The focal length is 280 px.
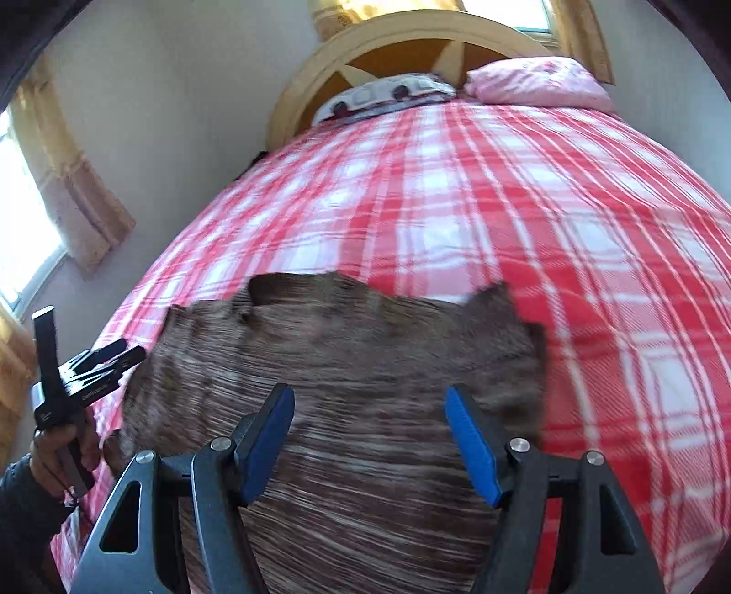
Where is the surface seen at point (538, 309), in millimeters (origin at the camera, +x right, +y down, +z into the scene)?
(123, -6, 177)

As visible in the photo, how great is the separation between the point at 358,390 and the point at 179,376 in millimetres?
202

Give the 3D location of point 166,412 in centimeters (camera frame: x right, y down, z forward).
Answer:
(-19.9, 9.4, 21.4)

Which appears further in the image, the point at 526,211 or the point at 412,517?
the point at 526,211

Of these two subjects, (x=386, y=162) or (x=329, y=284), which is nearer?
(x=329, y=284)

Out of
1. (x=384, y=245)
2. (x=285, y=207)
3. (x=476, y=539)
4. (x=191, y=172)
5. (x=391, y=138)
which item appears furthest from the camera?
(x=191, y=172)

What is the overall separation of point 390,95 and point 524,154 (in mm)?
853

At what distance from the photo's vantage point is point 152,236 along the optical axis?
3.984 feet

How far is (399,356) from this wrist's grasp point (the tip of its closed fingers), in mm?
51

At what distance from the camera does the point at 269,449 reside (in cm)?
8.2

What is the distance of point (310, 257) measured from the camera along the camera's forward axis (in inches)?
12.37

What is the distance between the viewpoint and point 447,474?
11.7 cm

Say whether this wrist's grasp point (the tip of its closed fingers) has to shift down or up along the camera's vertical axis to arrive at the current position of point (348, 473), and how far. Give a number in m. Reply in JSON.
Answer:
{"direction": "down", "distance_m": 0.049}

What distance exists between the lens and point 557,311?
0.555ft

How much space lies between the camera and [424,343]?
0.17 meters

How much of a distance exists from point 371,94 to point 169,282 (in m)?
1.05

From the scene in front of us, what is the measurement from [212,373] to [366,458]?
0.17 metres

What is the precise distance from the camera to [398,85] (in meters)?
0.87

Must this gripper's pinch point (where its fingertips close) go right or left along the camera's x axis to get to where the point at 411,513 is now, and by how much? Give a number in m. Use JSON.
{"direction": "right", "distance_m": 0.019}

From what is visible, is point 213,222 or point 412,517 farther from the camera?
point 213,222

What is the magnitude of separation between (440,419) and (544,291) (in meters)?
0.13

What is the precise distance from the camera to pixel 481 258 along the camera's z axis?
0.752 ft

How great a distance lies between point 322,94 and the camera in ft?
3.86

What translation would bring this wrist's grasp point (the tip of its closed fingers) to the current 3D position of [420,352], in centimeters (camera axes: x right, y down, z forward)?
(3.0, -1.5, 4.1)

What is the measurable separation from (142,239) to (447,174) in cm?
159.9

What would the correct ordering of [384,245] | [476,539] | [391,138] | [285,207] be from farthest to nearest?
[391,138] → [285,207] → [384,245] → [476,539]

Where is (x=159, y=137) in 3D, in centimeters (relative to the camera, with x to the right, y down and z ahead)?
(-131.2, -112.5, 112.9)
